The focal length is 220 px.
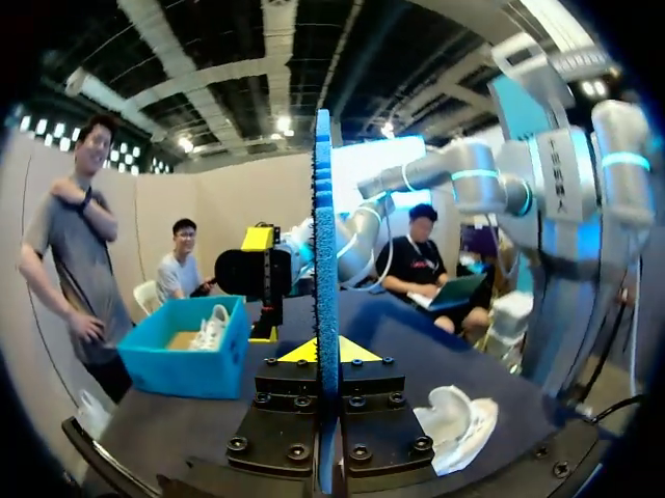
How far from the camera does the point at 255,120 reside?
4822 mm

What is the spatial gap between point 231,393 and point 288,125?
6.19 metres

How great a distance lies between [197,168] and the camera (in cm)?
551.9

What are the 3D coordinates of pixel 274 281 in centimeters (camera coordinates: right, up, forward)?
(-7.4, -3.7, 28.5)

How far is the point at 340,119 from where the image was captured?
529.5 centimetres

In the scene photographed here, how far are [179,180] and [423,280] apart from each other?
2.77 metres

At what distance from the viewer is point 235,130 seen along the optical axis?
15.621 ft

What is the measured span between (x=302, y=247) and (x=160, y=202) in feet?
7.86

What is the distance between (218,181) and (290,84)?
322.5 centimetres

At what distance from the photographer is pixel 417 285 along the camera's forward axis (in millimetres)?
1390

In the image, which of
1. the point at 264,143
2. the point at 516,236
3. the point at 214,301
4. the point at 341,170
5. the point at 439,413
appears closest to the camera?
the point at 439,413

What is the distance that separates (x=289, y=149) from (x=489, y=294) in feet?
19.22

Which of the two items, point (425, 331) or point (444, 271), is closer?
point (425, 331)

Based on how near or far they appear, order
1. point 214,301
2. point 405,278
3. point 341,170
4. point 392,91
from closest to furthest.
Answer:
point 214,301, point 405,278, point 341,170, point 392,91

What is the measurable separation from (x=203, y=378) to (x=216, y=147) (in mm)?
6703

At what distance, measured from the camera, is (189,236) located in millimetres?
1365

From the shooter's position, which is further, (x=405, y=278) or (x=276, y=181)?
(x=276, y=181)

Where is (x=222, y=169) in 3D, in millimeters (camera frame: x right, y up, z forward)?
(-1278, 1000, 2248)

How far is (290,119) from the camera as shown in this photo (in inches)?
196.17

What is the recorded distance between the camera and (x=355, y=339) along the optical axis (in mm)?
653

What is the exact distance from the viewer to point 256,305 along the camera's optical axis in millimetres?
982

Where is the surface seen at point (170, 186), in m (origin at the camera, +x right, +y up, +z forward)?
(-1.854, 0.787, 1.970)

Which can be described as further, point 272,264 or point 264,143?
point 264,143
